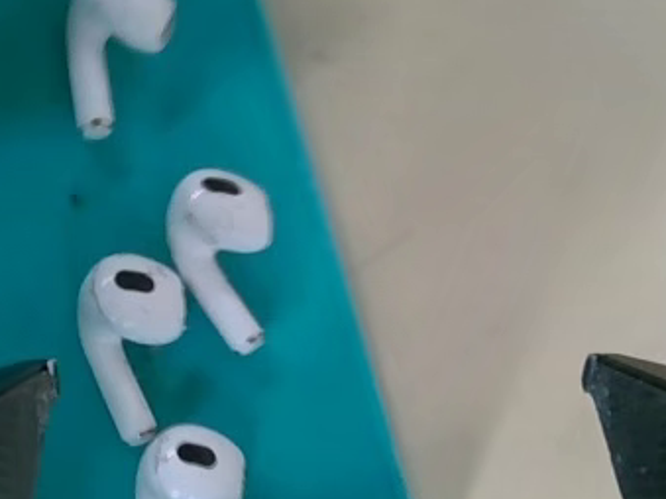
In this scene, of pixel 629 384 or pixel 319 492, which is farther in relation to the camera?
pixel 319 492

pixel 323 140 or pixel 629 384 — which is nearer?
pixel 629 384

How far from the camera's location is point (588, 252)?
20.6cm

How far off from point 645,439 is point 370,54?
0.454ft

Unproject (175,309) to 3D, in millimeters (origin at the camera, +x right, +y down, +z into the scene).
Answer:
(-35, 14, 173)

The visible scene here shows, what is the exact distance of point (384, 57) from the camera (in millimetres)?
205

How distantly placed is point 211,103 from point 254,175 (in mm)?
21

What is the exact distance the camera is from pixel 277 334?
7.38 inches

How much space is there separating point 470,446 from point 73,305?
0.102 meters

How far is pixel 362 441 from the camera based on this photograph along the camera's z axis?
186 millimetres

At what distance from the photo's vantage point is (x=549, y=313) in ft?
0.657

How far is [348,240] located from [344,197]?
11mm

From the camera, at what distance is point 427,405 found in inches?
7.46

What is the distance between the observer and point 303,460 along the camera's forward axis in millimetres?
182

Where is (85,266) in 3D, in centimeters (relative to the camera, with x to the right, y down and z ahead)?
(-5.9, 0.4, 18.4)

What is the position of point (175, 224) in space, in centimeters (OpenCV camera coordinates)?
(-3.6, -0.5, 18.0)

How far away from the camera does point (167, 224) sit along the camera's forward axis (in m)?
0.183

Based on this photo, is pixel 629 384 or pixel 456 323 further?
pixel 456 323

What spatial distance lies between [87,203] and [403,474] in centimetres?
10.1

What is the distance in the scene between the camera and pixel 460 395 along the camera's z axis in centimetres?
19.1
